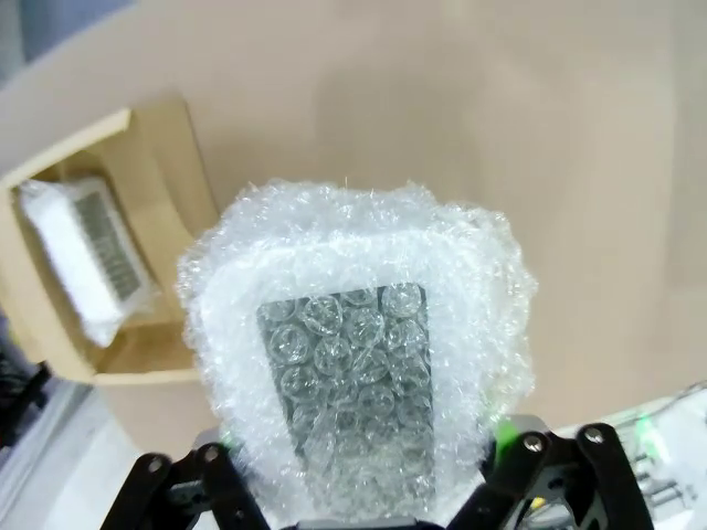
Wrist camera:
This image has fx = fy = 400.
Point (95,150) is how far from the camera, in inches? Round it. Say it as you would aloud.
Thirteen inches.
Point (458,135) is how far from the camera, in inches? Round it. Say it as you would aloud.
Thirteen inches.
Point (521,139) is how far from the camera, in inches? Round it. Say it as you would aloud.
Thirteen inches.
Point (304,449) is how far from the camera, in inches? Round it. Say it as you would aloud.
Four inches.
